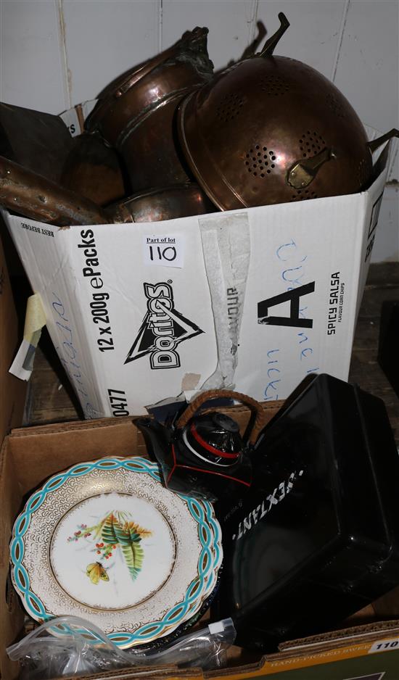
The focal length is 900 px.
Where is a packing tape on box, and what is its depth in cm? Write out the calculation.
Pixel: (29, 338)
Edge pixels: (20, 378), (38, 293)
Apparent span = √((38 - 20)² + (378 - 293)²) = 87 px
Real span ≈ 11.1 cm
Depth = focal length · real span / apparent span = 900 · 11.1 / 87 = 114.8 cm
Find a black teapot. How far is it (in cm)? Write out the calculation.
Pixel: (204, 448)
Edge pixels: (155, 457), (255, 439)
Apparent span = √((255 - 155)² + (457 - 439)²) = 102 px
Real span ≈ 11.6 cm
Depth = focal length · real span / apparent span = 900 · 11.6 / 102 = 102.4 cm
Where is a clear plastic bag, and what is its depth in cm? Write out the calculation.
Pixel: (104, 655)
Edge pixels: (6, 651), (233, 640)
Apparent span = √((233 - 6)² + (651 - 640)²) = 227 px
Real span ≈ 24.7 cm
Depth = focal length · real span / apparent span = 900 · 24.7 / 227 = 97.9 cm
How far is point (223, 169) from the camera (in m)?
1.011
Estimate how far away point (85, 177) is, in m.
1.146
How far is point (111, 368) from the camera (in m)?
1.130
